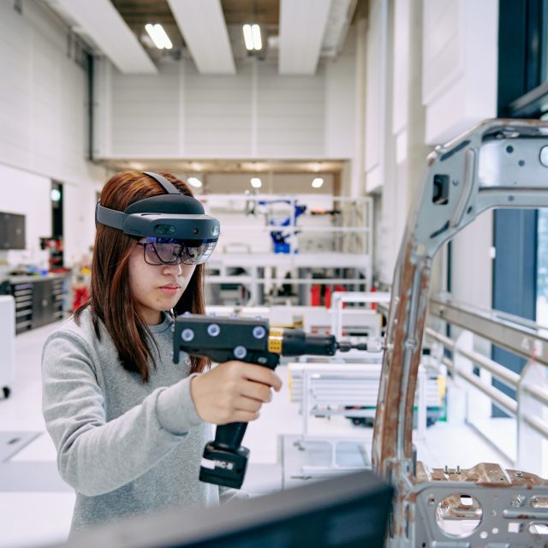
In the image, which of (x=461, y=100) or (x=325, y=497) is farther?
(x=461, y=100)

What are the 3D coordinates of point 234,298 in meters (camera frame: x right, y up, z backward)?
(-0.66, -0.41, -8.75)

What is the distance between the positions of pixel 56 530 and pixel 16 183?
7.02 m

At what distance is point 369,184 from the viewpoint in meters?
8.88

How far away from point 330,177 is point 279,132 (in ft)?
8.16

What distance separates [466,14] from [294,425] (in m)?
3.38

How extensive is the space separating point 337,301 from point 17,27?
694cm

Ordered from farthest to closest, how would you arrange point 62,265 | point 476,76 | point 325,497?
point 62,265
point 476,76
point 325,497

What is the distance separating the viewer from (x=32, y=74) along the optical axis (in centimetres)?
870

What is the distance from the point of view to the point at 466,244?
4.87 meters

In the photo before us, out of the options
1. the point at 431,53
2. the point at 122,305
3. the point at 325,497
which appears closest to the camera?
the point at 325,497

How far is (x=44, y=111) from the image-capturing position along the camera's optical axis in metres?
9.16

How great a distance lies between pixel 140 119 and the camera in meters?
10.7

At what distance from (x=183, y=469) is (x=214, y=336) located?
448 millimetres

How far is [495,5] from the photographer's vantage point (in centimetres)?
387

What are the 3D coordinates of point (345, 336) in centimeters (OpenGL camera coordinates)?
(80, -70, -589)

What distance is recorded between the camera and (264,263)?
7.24 metres

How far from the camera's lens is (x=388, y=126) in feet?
23.8

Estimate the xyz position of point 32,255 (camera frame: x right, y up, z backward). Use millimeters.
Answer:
(-4128, 315, -9016)

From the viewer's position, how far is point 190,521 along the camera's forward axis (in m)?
0.34

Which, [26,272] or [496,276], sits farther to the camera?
[26,272]

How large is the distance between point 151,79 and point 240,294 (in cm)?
507

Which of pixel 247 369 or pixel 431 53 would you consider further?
pixel 431 53
